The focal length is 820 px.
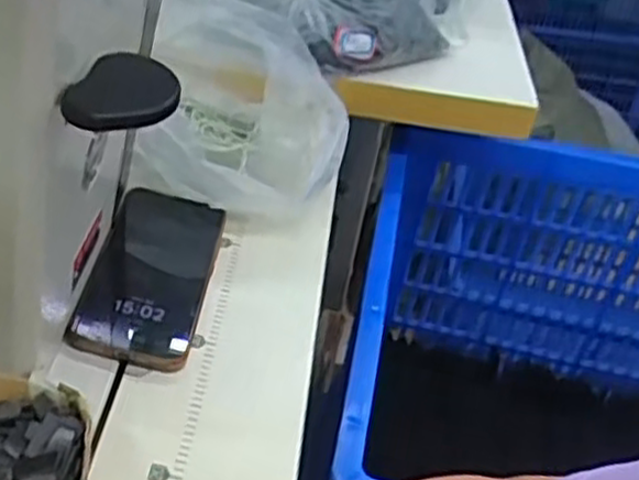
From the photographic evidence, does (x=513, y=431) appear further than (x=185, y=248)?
Yes

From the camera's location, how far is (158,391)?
1.585 feet

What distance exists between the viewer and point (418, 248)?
3.098 feet

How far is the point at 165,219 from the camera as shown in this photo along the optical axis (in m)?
0.61

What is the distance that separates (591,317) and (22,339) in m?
0.72

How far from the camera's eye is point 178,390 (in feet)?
1.60

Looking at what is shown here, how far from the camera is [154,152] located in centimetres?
58.4

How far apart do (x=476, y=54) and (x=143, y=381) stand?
50.0 centimetres

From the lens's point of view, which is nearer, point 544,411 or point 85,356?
point 85,356

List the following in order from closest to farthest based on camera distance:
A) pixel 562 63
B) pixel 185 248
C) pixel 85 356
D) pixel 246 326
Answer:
pixel 85 356 < pixel 246 326 < pixel 185 248 < pixel 562 63

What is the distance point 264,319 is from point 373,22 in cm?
30.4

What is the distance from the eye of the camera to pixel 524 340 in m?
1.00

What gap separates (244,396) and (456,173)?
17.62 inches

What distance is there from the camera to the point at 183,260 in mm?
623

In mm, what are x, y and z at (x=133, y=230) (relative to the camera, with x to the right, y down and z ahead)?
(-145, -7, 627)

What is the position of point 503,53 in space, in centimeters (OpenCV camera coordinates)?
(18.3, -18.7, 84.0)

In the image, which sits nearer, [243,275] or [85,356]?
[85,356]

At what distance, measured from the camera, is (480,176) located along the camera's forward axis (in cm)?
87.4

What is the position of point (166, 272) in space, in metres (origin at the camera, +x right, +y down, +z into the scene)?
(-0.120, 0.025, 0.632)

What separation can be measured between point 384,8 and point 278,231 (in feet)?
0.81

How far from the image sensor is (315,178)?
1.986 ft

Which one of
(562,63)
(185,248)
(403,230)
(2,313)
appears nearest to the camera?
(2,313)

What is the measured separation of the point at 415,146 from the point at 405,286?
0.744 feet
